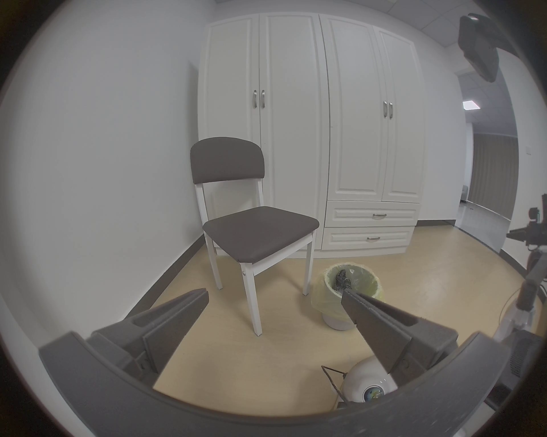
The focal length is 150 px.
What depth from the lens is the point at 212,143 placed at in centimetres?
58.1

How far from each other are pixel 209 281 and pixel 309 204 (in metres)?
0.800

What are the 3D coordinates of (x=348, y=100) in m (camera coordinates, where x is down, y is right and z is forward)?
(-0.697, 0.442, 0.655)

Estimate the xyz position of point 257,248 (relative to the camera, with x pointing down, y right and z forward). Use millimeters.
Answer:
(82, -42, 406)

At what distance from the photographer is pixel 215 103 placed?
71.5 centimetres

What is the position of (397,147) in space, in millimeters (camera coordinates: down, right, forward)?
(-465, 804, 719)

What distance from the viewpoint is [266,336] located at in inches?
20.77

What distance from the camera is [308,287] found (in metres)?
0.724

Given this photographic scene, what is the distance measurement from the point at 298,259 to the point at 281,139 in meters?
0.821

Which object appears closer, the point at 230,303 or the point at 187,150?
the point at 230,303

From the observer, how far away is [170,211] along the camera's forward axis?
2.841 feet

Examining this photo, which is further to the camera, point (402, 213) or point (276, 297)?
point (402, 213)

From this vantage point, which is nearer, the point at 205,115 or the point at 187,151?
the point at 205,115

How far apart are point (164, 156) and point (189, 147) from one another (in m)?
0.300

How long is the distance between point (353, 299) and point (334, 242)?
1.007m

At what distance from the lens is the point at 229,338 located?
1.684 feet

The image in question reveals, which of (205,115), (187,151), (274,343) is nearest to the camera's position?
(274,343)

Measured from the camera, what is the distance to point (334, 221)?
3.072 ft

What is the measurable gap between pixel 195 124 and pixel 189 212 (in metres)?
0.764

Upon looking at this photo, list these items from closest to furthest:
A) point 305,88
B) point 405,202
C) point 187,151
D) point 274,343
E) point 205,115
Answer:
point 274,343 < point 305,88 < point 205,115 < point 405,202 < point 187,151

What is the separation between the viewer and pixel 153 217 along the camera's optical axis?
72.5cm

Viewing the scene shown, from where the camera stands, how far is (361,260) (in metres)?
0.994

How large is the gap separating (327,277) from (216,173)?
64.9 cm
